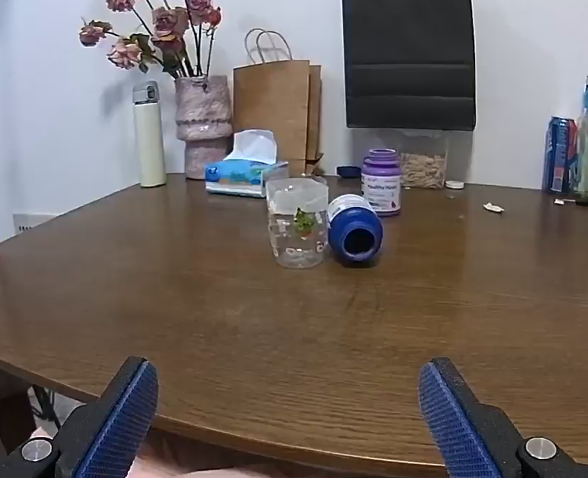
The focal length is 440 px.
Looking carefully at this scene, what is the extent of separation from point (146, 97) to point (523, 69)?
81.2cm

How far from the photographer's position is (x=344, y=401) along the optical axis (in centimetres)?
27.2

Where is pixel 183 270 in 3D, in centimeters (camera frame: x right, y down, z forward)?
(-12.7, 3.5, 48.5)

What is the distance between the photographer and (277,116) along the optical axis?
0.904m

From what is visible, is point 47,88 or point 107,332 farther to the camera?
point 47,88

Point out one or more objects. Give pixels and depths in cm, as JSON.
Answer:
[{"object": "purple jar", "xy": [380, 181], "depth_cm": 64.2}]

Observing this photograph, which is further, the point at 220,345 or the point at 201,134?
the point at 201,134

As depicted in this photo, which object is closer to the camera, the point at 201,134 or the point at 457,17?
the point at 457,17

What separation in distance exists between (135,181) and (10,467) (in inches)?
46.95

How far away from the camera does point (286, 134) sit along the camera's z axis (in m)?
0.899

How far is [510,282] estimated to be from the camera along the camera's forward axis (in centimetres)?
43.0

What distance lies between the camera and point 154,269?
0.488m

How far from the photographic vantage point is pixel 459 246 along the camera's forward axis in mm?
534

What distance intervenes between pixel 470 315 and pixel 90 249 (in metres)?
0.485

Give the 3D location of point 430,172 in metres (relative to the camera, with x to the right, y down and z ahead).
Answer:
(0.273, -0.133, 0.833)

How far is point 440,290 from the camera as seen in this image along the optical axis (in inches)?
16.50

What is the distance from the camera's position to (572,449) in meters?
0.202

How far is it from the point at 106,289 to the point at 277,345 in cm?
21.6
